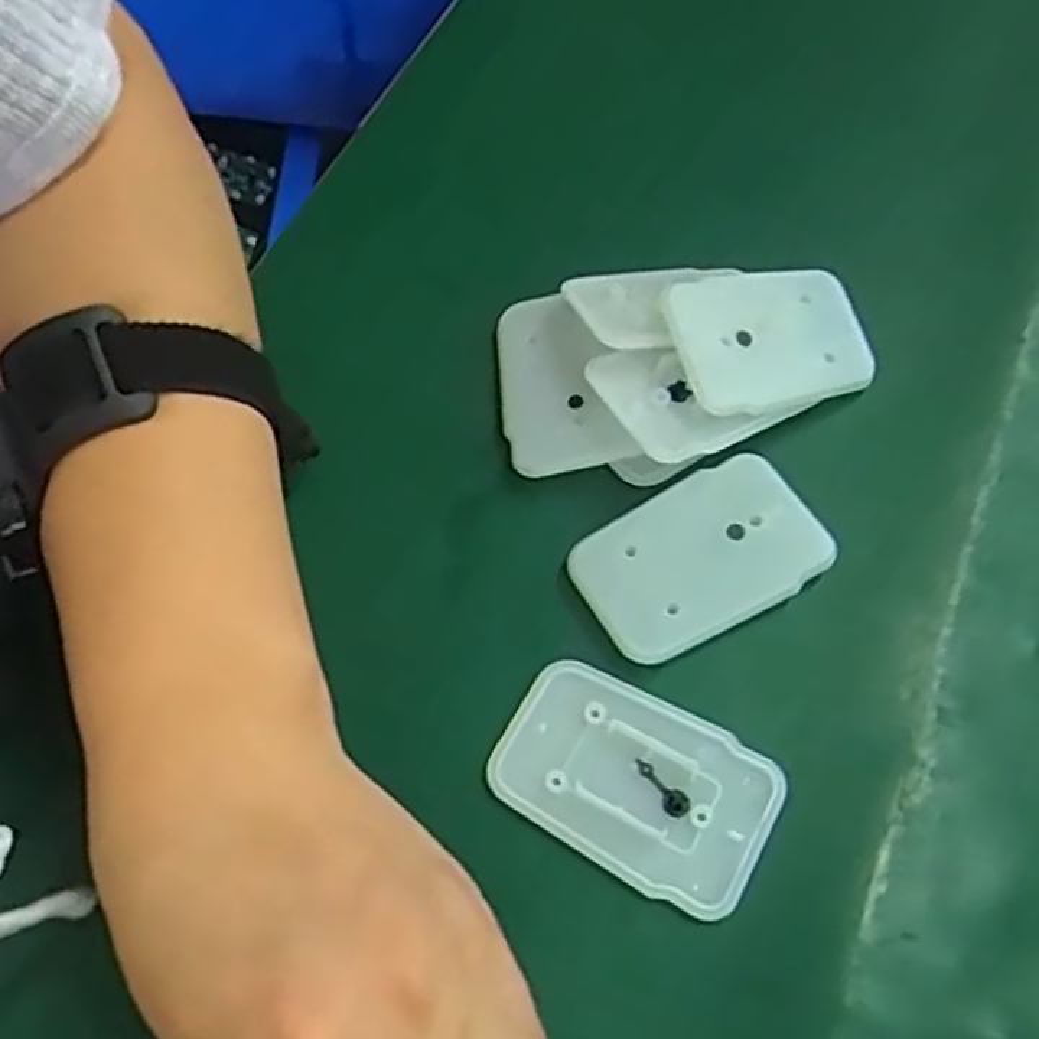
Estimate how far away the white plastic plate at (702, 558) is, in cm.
27.9
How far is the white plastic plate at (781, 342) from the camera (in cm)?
29.9
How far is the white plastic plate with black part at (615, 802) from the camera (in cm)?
25.6
